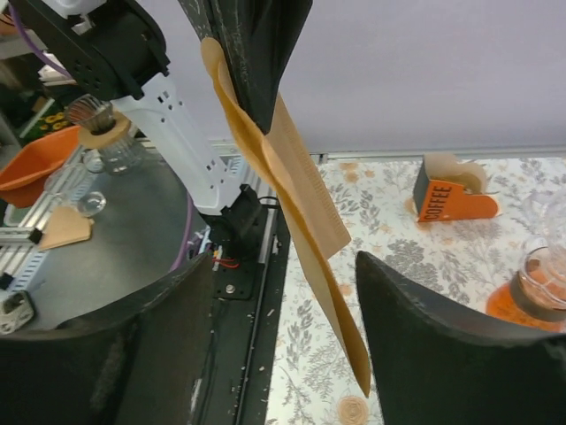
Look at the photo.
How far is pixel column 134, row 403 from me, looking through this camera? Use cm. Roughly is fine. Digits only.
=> 7
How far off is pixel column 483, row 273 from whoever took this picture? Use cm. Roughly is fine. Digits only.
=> 54
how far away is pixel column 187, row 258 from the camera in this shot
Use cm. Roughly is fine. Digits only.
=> 64
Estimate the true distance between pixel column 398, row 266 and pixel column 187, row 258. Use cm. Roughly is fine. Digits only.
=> 38
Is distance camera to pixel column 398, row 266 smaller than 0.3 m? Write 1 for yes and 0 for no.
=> 0
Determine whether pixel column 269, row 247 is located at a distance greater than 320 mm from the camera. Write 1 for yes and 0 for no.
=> 1
